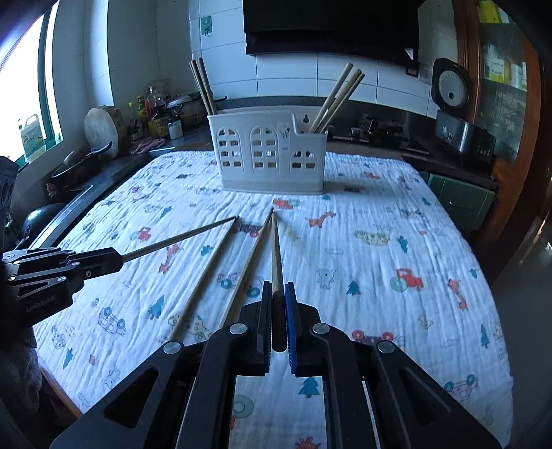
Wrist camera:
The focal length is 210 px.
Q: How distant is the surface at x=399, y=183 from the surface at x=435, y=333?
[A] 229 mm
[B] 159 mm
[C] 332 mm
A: [C] 332 mm
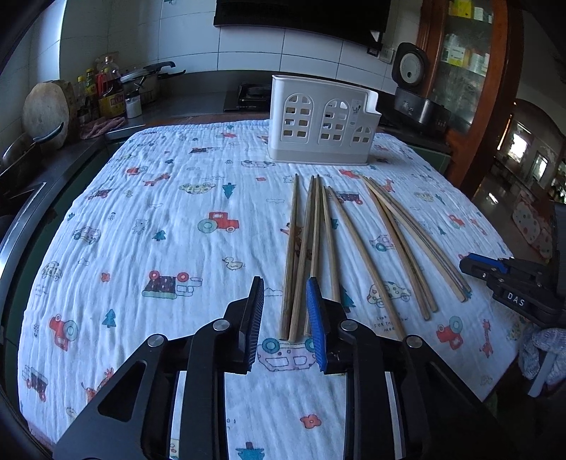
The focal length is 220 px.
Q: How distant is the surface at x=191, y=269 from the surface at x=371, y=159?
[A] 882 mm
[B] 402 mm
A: [B] 402 mm
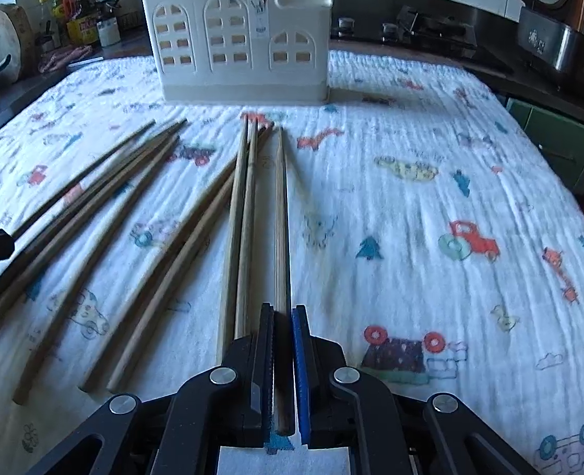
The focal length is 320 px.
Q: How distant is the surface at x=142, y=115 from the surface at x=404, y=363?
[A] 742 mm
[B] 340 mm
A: [B] 340 mm
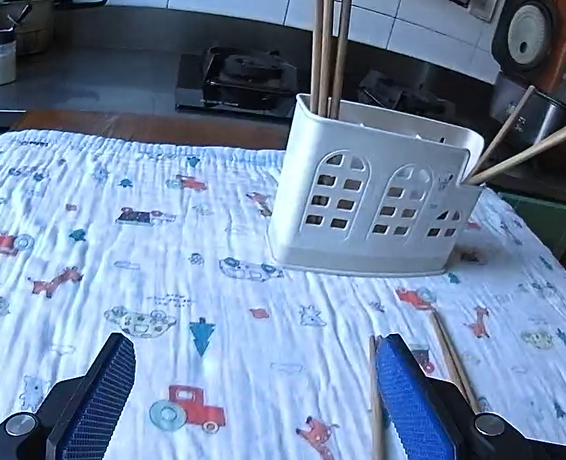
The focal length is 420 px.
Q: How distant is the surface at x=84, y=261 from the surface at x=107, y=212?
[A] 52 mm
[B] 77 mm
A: [B] 77 mm
